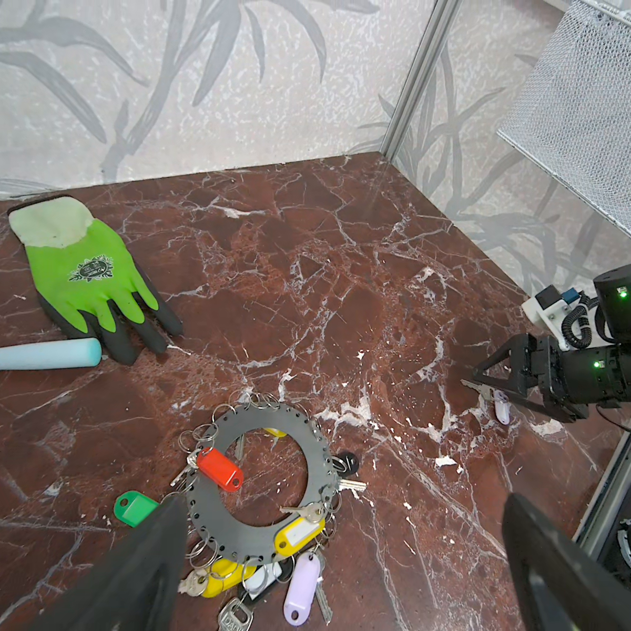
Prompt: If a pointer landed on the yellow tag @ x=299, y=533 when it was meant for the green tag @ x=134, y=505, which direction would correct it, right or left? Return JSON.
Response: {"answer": "left"}

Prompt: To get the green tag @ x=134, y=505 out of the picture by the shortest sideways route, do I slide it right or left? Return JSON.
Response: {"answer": "left"}

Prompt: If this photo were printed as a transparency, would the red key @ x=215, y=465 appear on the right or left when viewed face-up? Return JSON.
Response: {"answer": "left"}

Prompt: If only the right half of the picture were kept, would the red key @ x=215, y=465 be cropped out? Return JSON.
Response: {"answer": "yes"}

